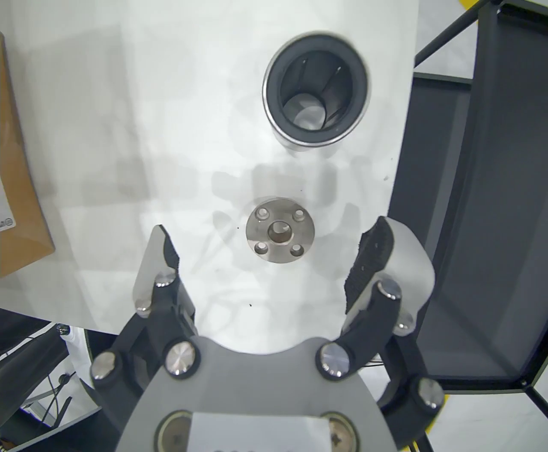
Out of pixel (293, 168) and pixel (412, 178), the one further from the camera is pixel (412, 178).
The small round metal flange at (281, 235) appears at a camera distance of 18.1 centimetres.
A string stretched from the small round metal flange at (281, 235) to pixel (242, 200) would measure 4.7 centimetres.
In camera coordinates, pixel (125, 73) has a depth of 16.6 centimetres.
Measured from the camera, pixel (292, 162) is 17.2 centimetres away.
